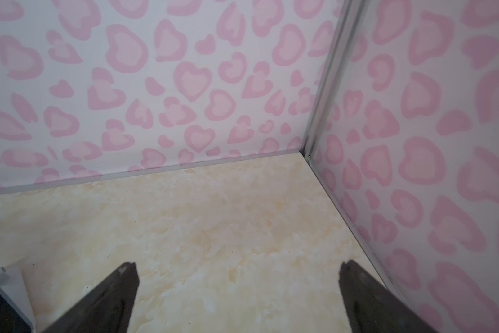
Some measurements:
[request] Does the TCP fall short of the white stand at <11, 286> after 8 inches along its heading?
[reply] no
[request] I need to line up with the white stand at <11, 286>. How far sideways?
[reply] 13.2 inches to the left
